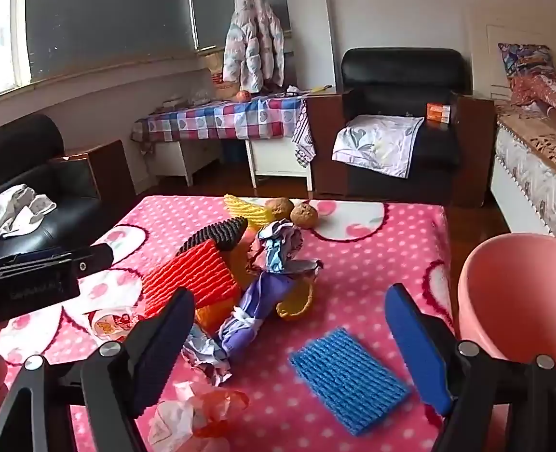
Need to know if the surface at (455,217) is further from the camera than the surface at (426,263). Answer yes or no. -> yes
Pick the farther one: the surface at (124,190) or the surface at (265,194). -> The more distant is the surface at (265,194).
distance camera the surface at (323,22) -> 5.2 ft, roughly.
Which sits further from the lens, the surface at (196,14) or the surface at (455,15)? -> The surface at (196,14), by depth.
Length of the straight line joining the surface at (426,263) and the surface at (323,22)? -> They're about 6.2 ft apart.
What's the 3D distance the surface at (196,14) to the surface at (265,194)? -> That's roughly 5.8 ft.
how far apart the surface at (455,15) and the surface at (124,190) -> Around 6.9 ft.
